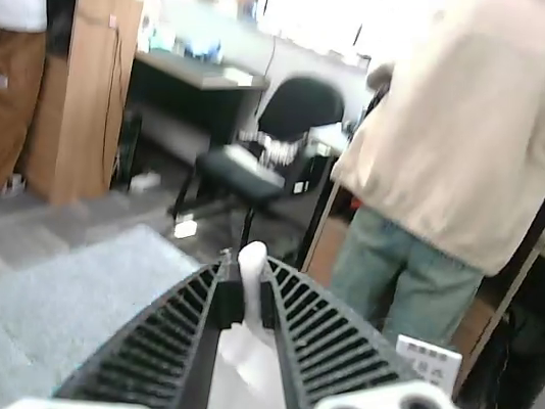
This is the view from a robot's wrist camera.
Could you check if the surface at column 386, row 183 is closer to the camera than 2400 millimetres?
yes

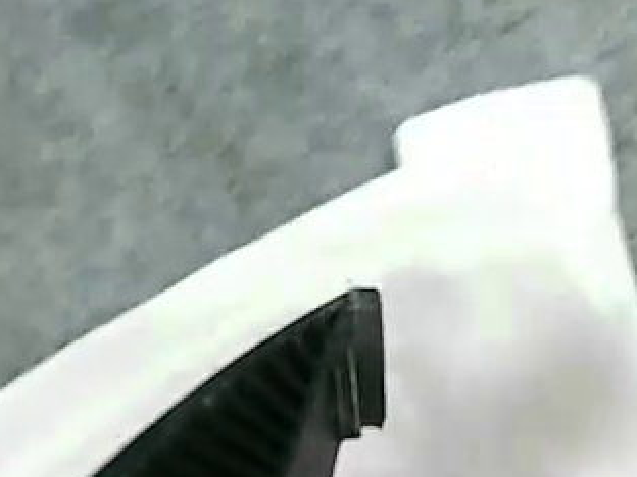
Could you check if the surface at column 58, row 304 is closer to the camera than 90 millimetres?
no

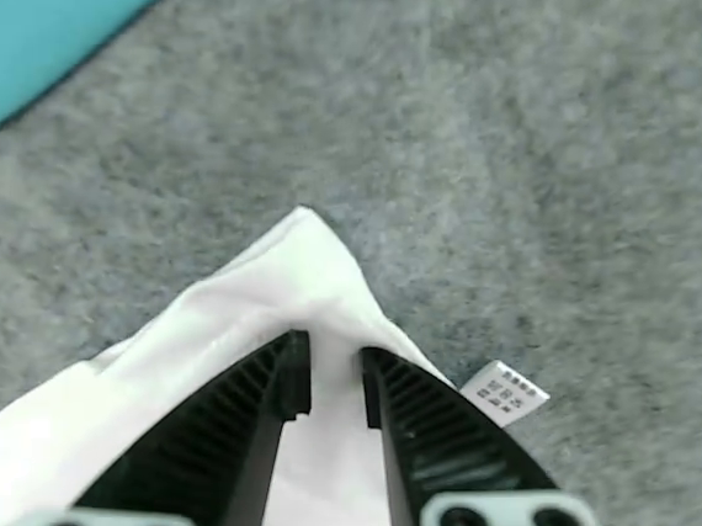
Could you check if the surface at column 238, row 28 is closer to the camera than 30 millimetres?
no

